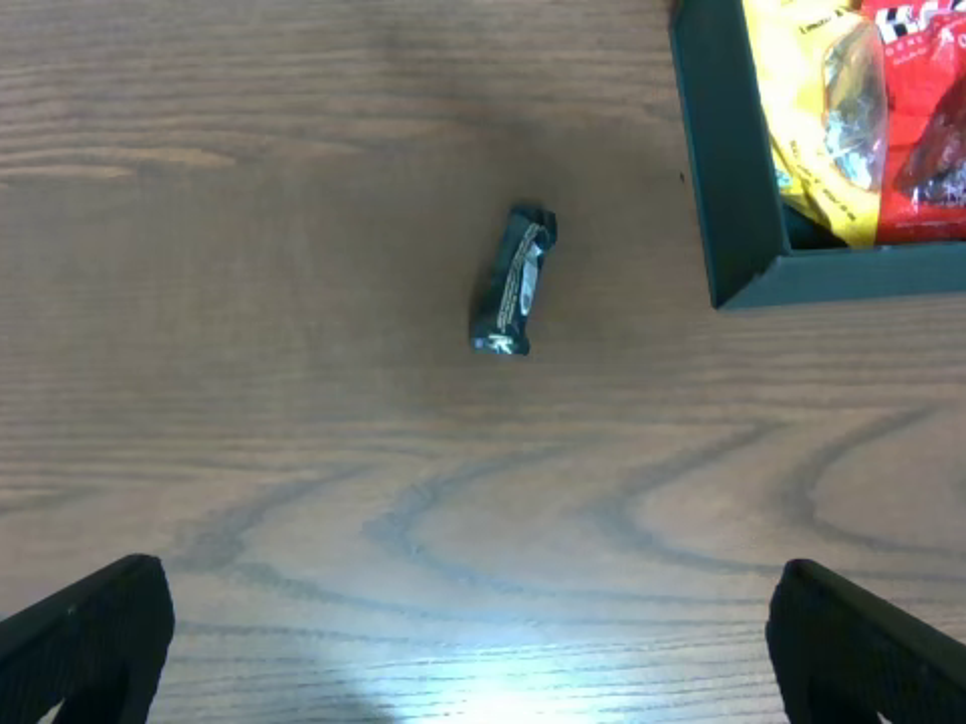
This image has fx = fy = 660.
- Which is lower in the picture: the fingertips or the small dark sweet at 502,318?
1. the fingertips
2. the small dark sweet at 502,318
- 1
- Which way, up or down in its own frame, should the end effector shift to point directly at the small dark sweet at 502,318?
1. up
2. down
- 2
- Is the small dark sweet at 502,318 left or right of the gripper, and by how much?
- 1.9 centimetres right
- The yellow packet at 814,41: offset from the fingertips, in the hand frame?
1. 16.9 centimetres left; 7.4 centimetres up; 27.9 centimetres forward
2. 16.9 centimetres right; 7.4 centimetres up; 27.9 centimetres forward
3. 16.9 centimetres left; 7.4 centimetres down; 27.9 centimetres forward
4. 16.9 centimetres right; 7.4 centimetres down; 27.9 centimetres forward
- 2
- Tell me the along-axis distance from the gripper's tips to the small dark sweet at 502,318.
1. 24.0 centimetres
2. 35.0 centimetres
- 1
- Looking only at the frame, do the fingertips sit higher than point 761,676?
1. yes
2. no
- 1
